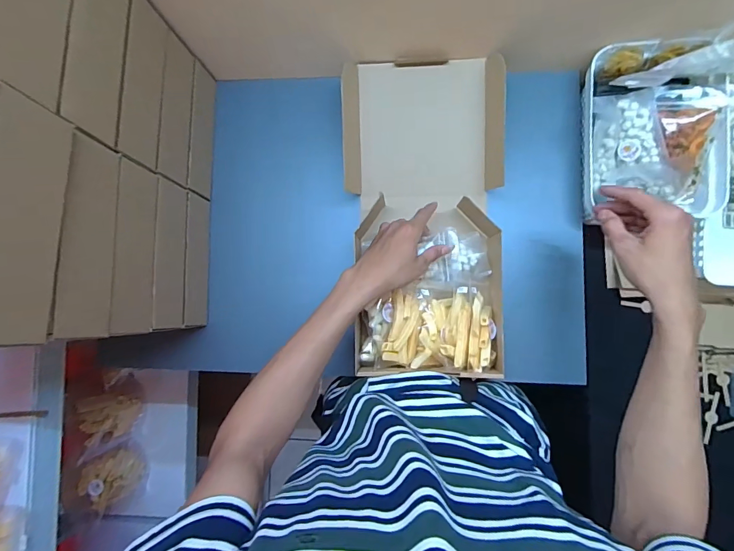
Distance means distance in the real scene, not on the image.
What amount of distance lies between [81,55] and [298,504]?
1.582ft

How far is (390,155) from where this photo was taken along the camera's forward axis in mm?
683

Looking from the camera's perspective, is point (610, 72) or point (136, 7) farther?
point (610, 72)

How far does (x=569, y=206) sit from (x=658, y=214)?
229 mm

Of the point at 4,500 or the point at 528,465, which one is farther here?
the point at 4,500

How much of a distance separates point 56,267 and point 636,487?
0.62 meters

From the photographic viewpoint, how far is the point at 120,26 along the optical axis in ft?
1.51

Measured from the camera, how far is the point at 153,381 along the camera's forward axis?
3.079 feet

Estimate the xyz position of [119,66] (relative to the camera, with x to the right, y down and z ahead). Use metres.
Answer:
(-0.288, -0.243, 0.463)

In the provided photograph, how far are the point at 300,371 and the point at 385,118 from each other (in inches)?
17.33

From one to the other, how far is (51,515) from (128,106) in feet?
1.94

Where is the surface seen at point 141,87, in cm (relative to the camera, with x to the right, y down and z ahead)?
(-28.5, -23.8, 50.3)

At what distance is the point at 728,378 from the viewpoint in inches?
25.49

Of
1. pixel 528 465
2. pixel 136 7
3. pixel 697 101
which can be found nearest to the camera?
pixel 528 465

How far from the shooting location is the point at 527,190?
66.3 cm

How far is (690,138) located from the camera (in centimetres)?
55.3

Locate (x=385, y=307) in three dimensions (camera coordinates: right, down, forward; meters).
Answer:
(0.028, 0.047, 0.590)

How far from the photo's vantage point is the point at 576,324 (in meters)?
0.62

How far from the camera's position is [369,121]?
0.66 metres

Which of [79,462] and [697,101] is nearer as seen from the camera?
[697,101]

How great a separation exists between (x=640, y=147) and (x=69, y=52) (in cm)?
69.9

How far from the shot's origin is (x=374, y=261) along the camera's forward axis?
1.674 feet

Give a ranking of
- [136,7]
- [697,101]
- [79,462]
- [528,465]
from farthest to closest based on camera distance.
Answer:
[79,462]
[697,101]
[136,7]
[528,465]
